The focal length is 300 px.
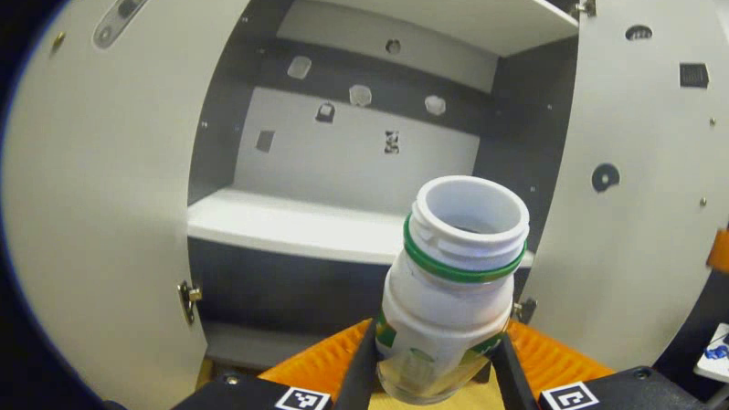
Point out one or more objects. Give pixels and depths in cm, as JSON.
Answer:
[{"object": "cabinet", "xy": [400, 130], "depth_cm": 55.8}]

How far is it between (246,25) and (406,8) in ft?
1.07

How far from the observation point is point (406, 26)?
1.617 ft

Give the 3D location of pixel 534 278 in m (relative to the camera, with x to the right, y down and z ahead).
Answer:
(0.257, 0.137, 0.384)

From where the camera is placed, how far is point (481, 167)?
1.897ft

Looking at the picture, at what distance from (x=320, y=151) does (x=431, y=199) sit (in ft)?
1.56

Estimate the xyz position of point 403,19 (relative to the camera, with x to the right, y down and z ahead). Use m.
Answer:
(0.055, -0.433, 0.488)

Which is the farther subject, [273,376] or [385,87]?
[385,87]

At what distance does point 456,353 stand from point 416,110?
1.780ft

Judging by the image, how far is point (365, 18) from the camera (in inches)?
18.82

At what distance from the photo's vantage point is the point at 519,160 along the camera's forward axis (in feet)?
1.52

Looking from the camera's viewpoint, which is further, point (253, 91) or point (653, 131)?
point (253, 91)

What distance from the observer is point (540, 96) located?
1.357 feet

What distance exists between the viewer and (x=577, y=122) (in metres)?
0.33

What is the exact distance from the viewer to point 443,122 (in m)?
0.57

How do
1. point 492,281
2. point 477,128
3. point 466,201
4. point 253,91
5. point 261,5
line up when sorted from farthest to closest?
1. point 477,128
2. point 253,91
3. point 261,5
4. point 466,201
5. point 492,281

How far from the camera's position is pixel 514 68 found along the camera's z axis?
0.49 metres

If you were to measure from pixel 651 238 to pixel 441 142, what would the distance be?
1.481 feet
